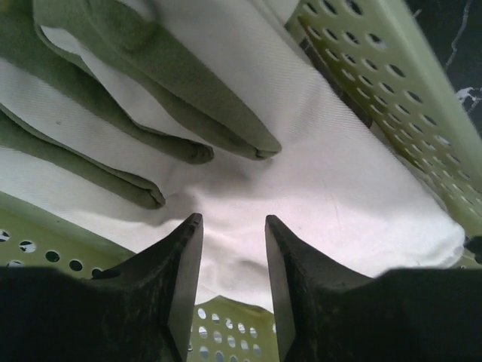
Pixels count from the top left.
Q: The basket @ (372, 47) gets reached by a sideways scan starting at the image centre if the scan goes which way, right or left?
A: Right.
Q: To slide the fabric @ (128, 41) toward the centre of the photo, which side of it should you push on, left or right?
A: Left.
